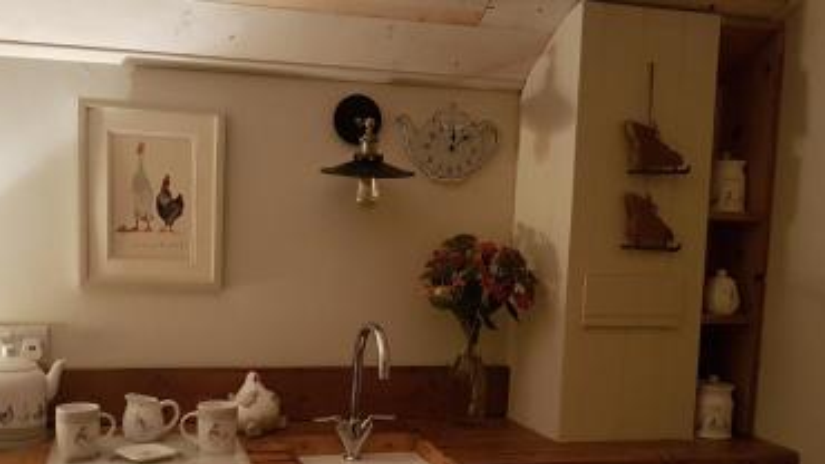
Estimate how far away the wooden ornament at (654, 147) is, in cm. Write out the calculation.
Edges: (627, 166), (690, 166)
Physical size: about 15.2 cm
Size in the image = 690 - 627 = 63 px
Focal length: about 750 px
Distance = focal length * physical size / size in the image = 750 * 15.2 / 63 = 181.0 cm
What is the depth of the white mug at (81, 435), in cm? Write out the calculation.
Edges: (54, 430), (116, 430)
Physical size: about 12.9 cm
Size in the image = 116 - 54 = 62 px
Distance = focal length * physical size / size in the image = 750 * 12.9 / 62 = 156.0 cm
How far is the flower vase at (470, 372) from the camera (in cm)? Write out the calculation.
Edges: (466, 339), (484, 414)
Physical size: about 20.5 cm
Size in the image = sqrt((484 - 466)^2 + (414 - 339)^2) = 77 px
Distance = focal length * physical size / size in the image = 750 * 20.5 / 77 = 199.7 cm
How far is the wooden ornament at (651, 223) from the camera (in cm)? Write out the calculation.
Edges: (622, 243), (681, 243)
Physical size: about 14.4 cm
Size in the image = 681 - 622 = 59 px
Distance = focal length * physical size / size in the image = 750 * 14.4 / 59 = 183.1 cm
